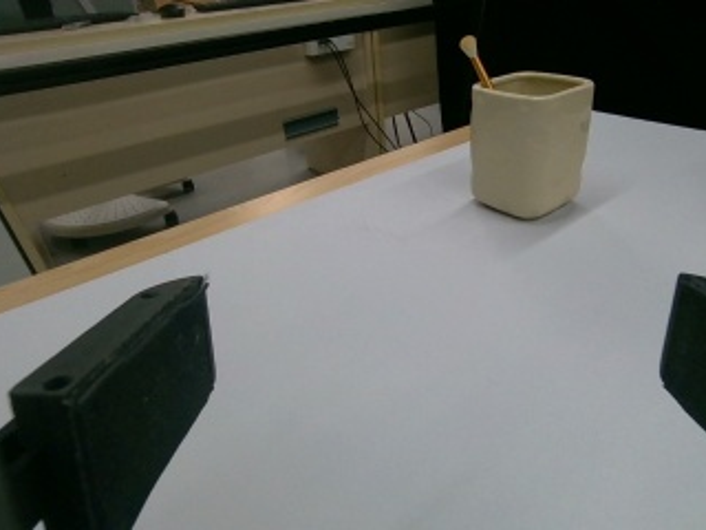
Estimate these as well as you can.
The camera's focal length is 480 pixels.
**As the camera sees it, how much left or right, up or down, and forward or back does the makeup brush at pixel (471, 45) need to travel to get to the cup at pixel (530, 115)? Answer in millimeters. Use signs: + is right and down and forward. Format: JSON**
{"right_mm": 41, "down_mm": 67, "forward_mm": -26}

**Is the cup narrow enough to fit between gripper fingers that open to 220 mm? Format: JSON**
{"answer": true}

